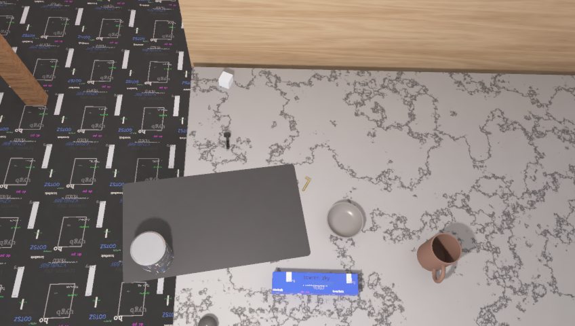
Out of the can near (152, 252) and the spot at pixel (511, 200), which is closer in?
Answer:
the can near (152, 252)
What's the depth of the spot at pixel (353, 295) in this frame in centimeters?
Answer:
98.7 centimeters
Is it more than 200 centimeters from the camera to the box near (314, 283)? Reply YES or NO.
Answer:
NO
